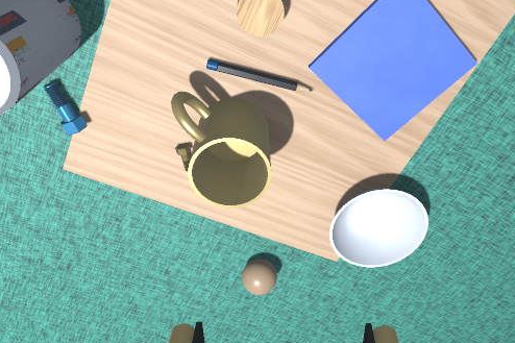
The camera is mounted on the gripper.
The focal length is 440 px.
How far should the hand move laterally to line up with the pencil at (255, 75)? From here, 2.6 centimetres to the left.
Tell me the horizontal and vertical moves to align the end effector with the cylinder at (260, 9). Shift it 2.0 centimetres to the left and 3.2 centimetres up.
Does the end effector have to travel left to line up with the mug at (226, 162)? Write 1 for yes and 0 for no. 1
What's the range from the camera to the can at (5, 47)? I'd say 26.2 centimetres.
